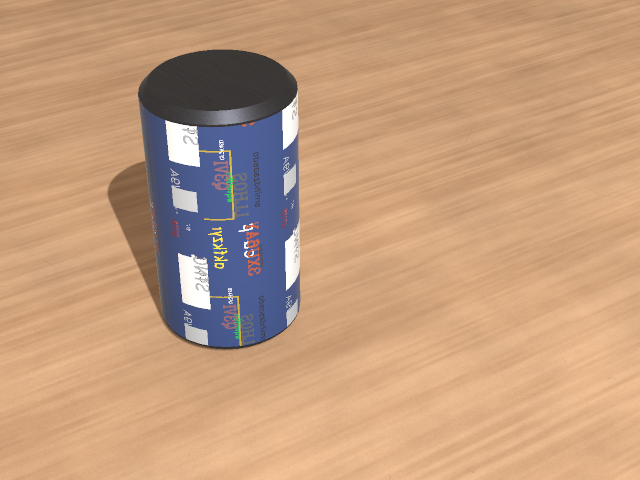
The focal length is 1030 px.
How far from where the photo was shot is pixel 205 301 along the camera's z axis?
17.73 inches

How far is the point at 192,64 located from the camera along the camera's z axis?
1.430 ft

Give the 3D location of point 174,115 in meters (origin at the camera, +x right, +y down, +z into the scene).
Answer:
(-0.057, -0.049, 0.403)

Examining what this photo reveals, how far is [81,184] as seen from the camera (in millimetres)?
589

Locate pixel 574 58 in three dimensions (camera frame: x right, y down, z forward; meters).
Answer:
(0.181, -0.129, 0.731)

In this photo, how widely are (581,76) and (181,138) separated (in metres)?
0.388

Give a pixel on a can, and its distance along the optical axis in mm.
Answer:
(224, 195), 418 mm

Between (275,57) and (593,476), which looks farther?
(275,57)

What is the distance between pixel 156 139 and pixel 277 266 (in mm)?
79

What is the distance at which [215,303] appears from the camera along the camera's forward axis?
0.450 meters

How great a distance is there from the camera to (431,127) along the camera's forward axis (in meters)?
0.646

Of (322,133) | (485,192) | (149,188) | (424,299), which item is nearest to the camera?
(149,188)

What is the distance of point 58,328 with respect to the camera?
0.482 meters

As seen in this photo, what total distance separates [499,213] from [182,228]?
0.673 feet

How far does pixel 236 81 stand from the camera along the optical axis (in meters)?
0.422

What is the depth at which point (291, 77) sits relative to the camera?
16.91 inches

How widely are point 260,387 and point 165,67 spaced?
144 mm

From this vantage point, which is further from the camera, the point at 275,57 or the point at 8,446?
the point at 275,57
